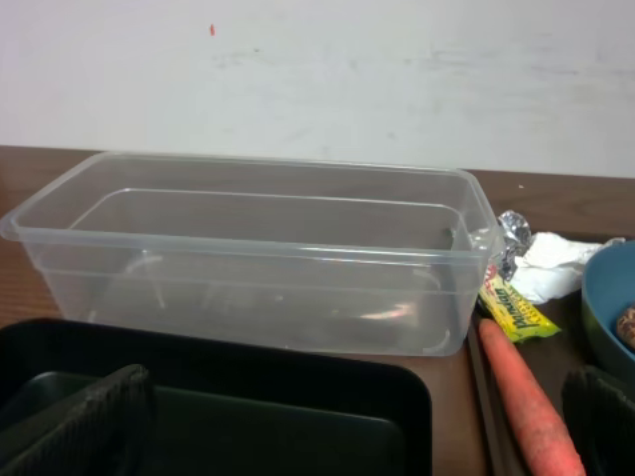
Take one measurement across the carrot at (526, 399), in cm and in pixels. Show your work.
True span ≈ 2.6 cm
Opposite edges: (504, 409), (543, 392)
Span in pixels = √((543 − 504)² + (409 − 392)²) = 43 px
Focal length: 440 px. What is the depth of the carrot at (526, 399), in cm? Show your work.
Distance = focal length × true span / span in pixels = 440 × 2.6 / 43 = 26.6 cm
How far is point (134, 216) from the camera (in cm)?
39.1
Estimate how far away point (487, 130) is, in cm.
58.6
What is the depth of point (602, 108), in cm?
56.6
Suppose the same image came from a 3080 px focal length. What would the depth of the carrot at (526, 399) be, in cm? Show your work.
Distance = focal length × true span / span in pixels = 3080 × 2.6 / 43 = 186.2 cm
